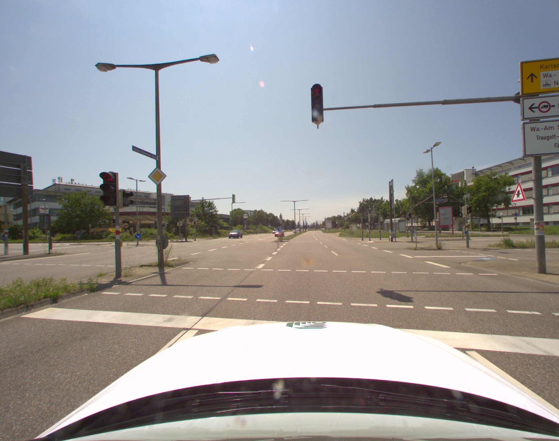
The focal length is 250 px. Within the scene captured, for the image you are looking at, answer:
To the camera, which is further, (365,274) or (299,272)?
(299,272)

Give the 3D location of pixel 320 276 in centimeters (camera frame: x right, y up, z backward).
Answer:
(134, -180, -782)

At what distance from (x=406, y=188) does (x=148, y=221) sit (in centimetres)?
7173

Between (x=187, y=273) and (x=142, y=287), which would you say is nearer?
(x=142, y=287)

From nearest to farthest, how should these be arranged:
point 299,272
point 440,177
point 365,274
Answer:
point 365,274
point 299,272
point 440,177

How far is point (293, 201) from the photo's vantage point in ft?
211

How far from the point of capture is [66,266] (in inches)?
463

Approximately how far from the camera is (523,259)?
383 inches

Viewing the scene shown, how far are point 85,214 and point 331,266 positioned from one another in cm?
5570

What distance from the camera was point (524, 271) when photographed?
7.33 meters

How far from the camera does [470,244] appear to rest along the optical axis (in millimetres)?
17990

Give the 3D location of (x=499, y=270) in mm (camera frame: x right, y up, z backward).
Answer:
(7640, -1701, -7752)

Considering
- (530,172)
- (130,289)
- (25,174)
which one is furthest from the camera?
(530,172)

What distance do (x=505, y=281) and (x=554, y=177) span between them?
172 ft

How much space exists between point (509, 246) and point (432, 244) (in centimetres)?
541

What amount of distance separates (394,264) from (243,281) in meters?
6.21

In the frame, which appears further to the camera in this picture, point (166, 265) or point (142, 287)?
point (166, 265)

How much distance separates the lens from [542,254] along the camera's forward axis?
35.6ft

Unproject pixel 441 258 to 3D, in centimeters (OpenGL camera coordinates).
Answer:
(785, -184, -1115)

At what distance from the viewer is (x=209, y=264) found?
11512mm

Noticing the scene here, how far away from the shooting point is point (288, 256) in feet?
46.0

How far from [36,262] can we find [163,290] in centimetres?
1153

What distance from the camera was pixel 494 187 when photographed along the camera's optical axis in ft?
123
